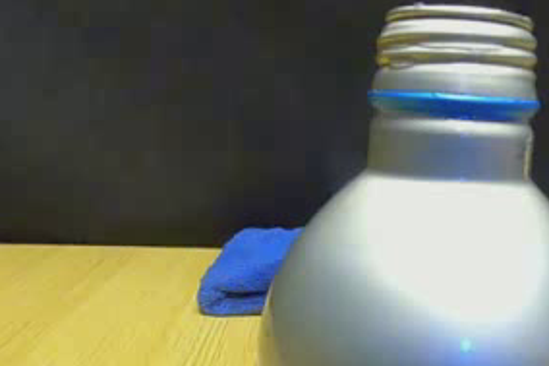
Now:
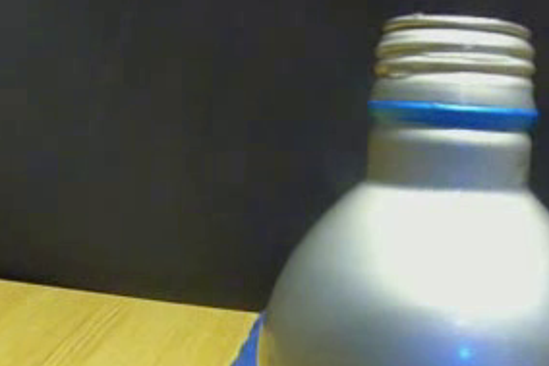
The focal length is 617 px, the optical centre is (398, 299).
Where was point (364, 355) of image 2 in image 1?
moved
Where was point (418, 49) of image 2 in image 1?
moved
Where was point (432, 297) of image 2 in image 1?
moved
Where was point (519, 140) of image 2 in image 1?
on the gripper
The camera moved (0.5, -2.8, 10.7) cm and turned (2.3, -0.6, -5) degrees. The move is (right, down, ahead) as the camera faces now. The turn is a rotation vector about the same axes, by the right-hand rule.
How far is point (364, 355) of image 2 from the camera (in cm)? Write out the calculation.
Match in image 1: it moved, so can't triangulate
Depth ≈ 8.1 cm
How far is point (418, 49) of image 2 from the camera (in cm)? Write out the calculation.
Match in image 1: it moved, so can't triangulate
Depth ≈ 8.3 cm
